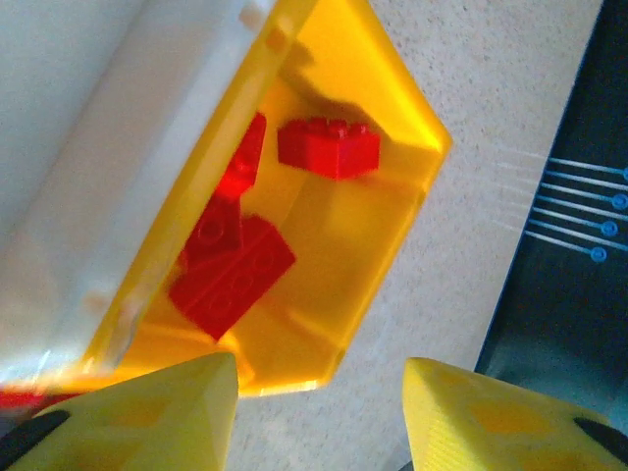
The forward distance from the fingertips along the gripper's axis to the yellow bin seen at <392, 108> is 118 mm.
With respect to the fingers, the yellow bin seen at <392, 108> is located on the right.
